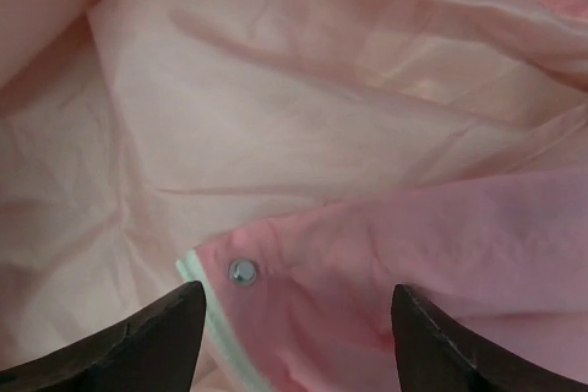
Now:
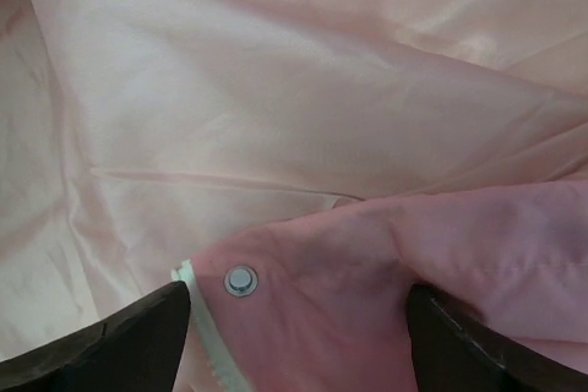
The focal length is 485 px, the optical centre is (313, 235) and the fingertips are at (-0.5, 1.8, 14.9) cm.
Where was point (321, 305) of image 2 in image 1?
[312, 291]
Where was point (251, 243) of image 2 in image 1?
[251, 237]
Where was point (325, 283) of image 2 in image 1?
[314, 272]
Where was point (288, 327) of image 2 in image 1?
[284, 311]
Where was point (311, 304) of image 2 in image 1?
[303, 290]
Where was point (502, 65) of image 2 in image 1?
[446, 100]
